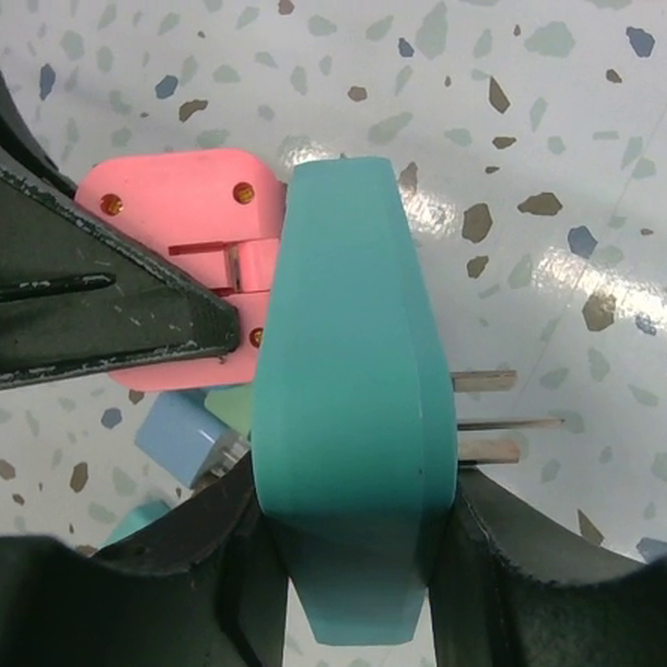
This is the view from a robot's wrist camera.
Estimate the actual length of the teal socket. [millimeters]

around 124 millimetres

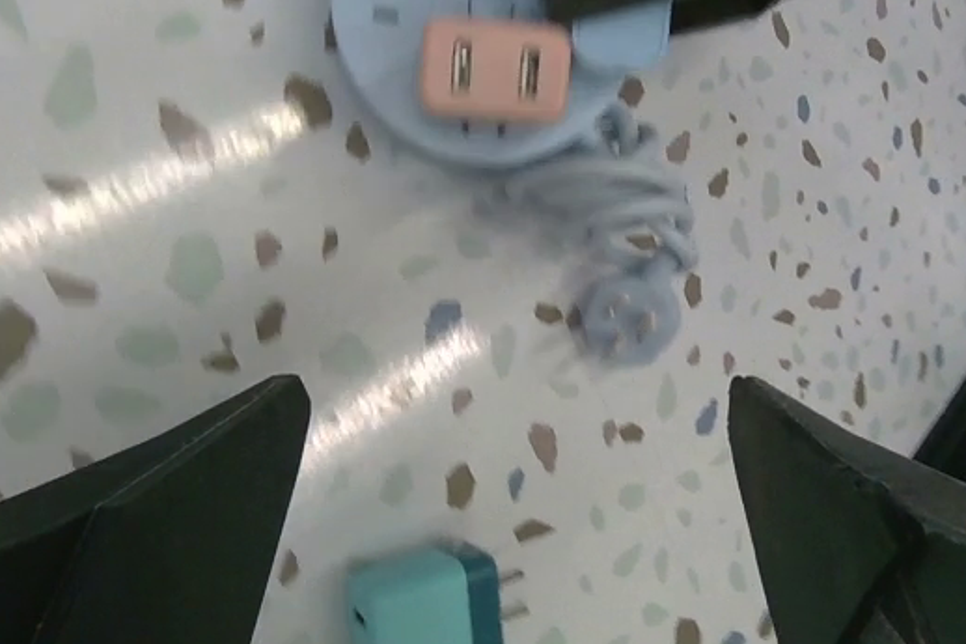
Estimate the actual length of the pink plug at (493, 71). [millimeters]

around 39 millimetres

